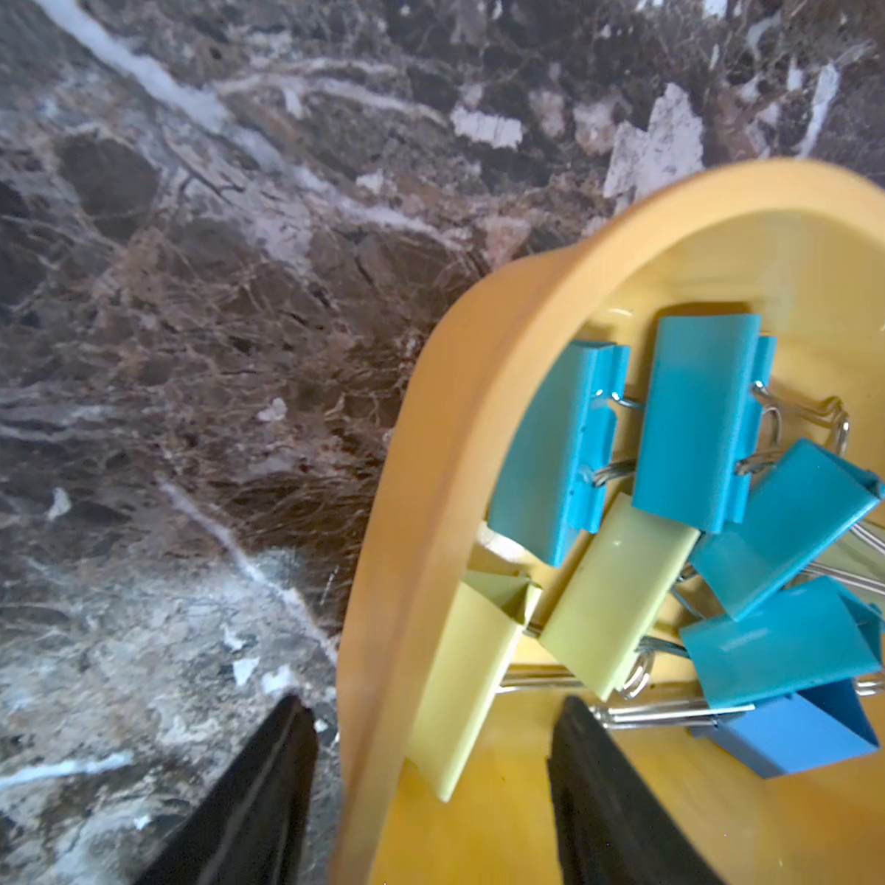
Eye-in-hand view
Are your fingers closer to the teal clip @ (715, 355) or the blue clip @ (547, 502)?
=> It would be the blue clip.
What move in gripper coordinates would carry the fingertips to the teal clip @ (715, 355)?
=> It's 2.7 inches to the right, 2.0 inches up and 2.2 inches forward in the gripper's frame.
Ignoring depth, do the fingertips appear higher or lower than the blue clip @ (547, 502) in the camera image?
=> The fingertips are lower in the camera image.
